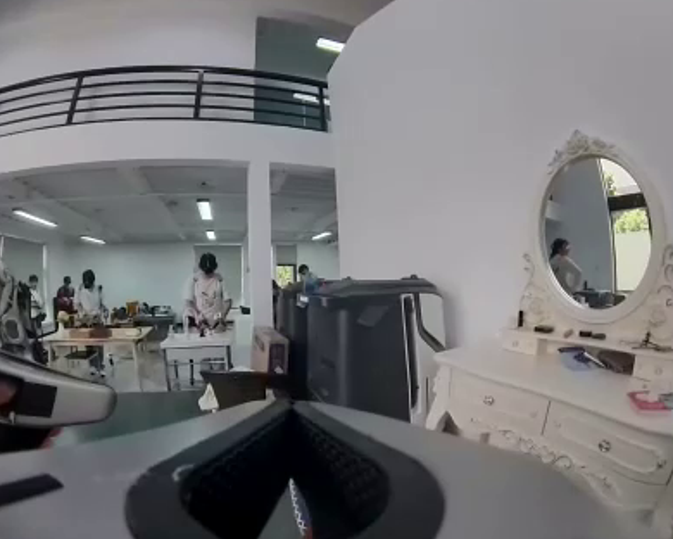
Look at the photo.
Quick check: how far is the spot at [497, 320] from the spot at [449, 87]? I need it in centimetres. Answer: 130.4 centimetres
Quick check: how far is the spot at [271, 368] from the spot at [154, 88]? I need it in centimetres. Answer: 314.8 centimetres
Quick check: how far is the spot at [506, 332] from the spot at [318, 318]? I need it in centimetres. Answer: 85.6 centimetres
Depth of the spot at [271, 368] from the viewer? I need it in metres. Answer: 1.645 metres
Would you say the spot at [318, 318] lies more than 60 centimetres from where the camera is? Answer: Yes
